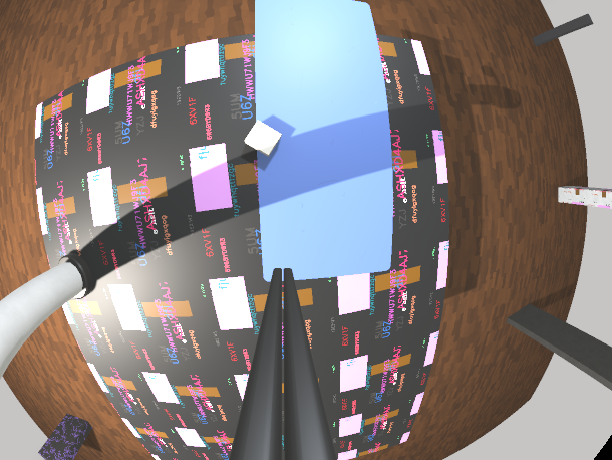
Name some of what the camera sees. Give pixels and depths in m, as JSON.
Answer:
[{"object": "block", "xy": [263, 138], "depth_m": 0.322}]

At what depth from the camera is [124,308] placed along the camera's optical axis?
13.91 inches

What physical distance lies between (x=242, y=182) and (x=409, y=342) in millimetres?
457

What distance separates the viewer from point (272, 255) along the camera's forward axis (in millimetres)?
376

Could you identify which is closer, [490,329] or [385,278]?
[385,278]

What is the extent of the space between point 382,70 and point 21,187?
2.331m

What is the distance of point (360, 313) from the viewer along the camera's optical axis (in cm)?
42.1

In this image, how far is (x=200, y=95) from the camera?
0.314 metres

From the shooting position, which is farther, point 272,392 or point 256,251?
point 256,251

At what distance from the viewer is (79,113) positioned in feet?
0.900

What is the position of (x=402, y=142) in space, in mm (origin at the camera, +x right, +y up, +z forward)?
(167, 145, 377)

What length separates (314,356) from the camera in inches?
16.70

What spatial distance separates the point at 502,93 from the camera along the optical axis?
53.74 inches

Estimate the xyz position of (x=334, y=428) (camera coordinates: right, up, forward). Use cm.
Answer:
(8.5, -50.4, 48.3)

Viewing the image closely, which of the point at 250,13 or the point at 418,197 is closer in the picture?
the point at 418,197

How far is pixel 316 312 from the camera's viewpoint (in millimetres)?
407

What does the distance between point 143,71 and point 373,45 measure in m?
0.404

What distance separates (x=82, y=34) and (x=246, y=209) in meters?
2.043
